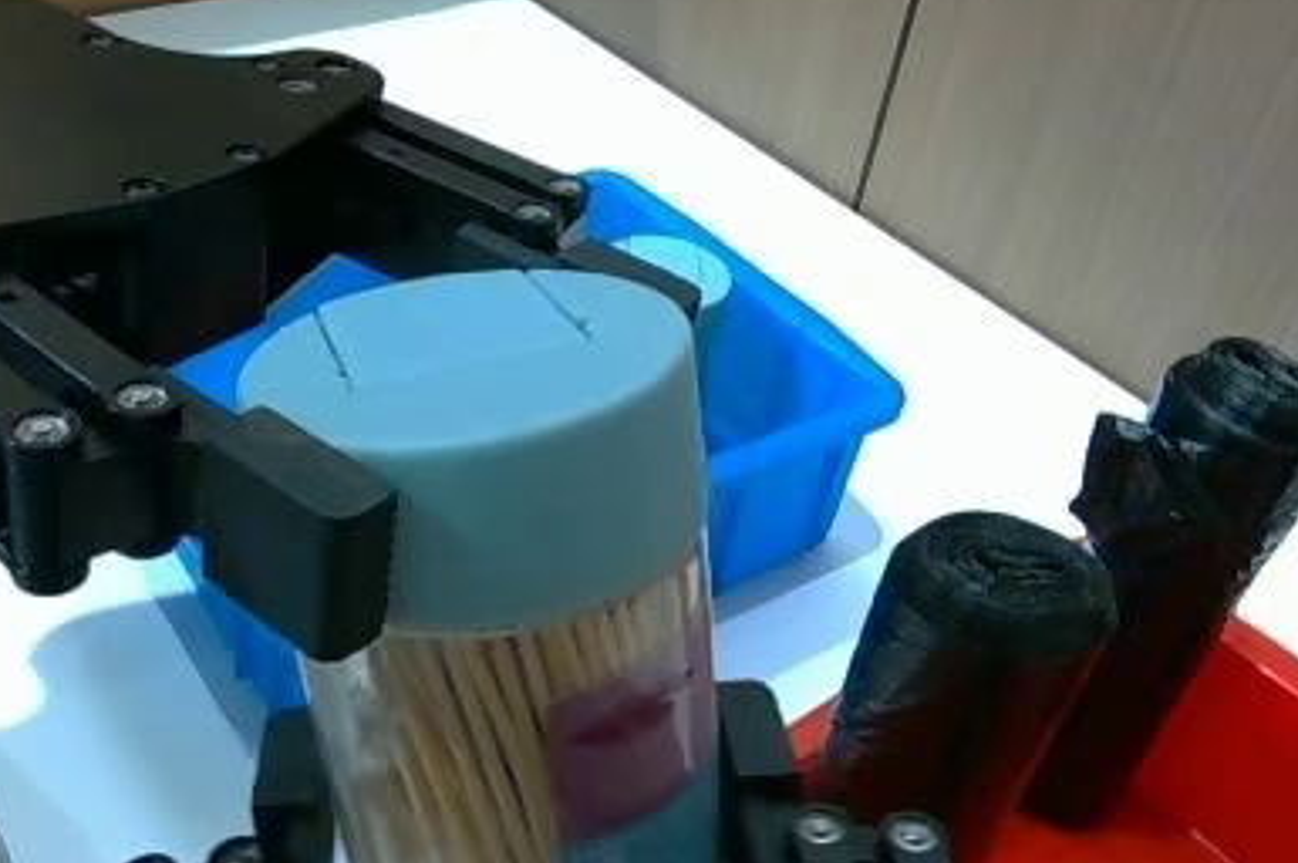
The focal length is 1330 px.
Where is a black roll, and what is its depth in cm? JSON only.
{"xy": [992, 615], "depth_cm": 25.3}
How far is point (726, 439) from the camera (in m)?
0.528
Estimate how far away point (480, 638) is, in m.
0.122
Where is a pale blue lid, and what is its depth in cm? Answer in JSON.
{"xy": [520, 402], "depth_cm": 12.1}
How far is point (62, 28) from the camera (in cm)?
19.3
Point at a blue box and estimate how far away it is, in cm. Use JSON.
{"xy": [760, 385], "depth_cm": 50.9}
